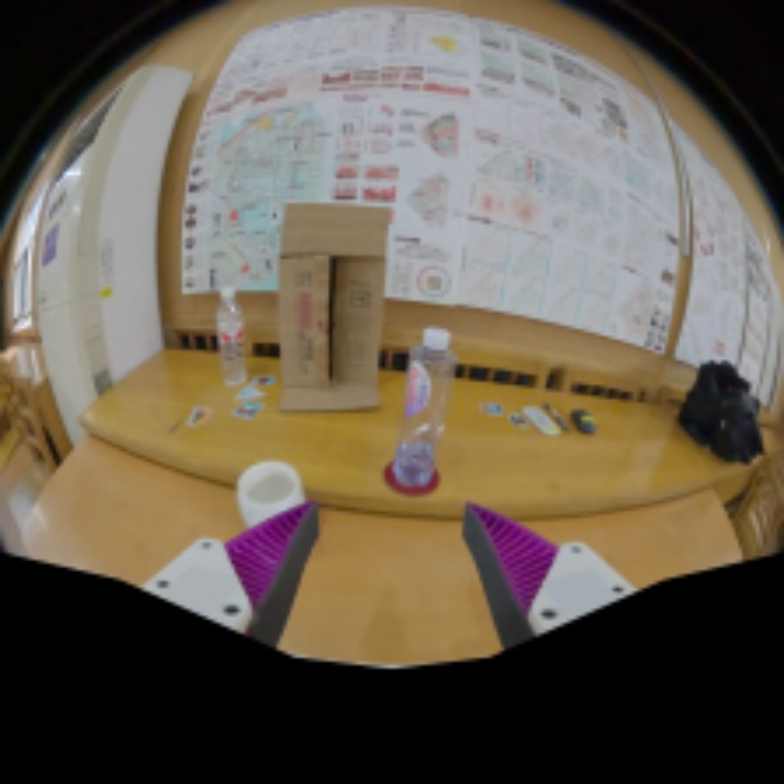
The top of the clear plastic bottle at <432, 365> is 278 mm above the table.
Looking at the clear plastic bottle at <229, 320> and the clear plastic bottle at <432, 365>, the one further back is the clear plastic bottle at <229, 320>.
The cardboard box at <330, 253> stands 436 mm high.
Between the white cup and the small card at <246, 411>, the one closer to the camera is the white cup.
